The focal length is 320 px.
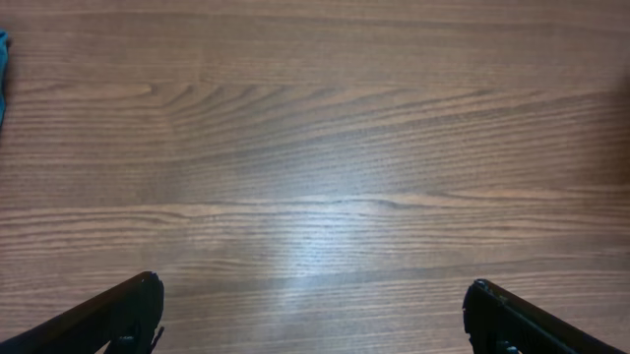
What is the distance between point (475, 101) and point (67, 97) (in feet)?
1.384

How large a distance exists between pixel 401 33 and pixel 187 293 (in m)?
0.355

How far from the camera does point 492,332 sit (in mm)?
82

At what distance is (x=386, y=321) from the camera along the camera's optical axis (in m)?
0.283

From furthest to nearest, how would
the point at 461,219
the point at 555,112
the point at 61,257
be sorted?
the point at 555,112
the point at 461,219
the point at 61,257

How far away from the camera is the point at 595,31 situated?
1.376 feet

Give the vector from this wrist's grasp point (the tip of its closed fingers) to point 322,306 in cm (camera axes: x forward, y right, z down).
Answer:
(18.4, 0.6, 7.9)

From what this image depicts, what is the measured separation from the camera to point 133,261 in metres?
0.268

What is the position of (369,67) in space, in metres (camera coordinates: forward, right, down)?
(0.355, 0.060, -0.123)

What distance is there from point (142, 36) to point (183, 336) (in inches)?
11.52

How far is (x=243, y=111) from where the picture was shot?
32.0cm

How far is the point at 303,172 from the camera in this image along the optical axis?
310 millimetres

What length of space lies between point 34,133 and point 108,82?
7.8 cm

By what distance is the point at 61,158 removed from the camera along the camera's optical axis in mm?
282

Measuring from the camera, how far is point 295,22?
1.177 ft

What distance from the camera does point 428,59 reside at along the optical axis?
1.213ft

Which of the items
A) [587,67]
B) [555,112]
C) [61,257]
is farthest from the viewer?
[587,67]

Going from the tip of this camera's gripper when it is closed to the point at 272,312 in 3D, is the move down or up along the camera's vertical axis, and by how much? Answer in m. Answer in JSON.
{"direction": "down", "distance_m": 0.081}

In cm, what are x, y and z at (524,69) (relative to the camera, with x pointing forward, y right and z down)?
(38.6, 25.4, -13.2)

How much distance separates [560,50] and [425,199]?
28.4 cm

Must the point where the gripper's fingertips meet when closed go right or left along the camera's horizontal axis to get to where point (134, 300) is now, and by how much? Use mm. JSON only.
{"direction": "left", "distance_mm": 46}

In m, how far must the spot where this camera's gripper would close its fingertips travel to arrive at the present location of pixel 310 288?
0.197

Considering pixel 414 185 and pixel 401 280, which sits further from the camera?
pixel 414 185

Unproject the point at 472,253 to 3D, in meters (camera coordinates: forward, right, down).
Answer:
(0.312, 0.154, 0.074)

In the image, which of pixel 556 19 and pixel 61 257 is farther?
pixel 556 19

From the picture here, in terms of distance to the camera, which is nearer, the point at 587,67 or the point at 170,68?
the point at 170,68

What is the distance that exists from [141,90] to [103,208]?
0.118 metres
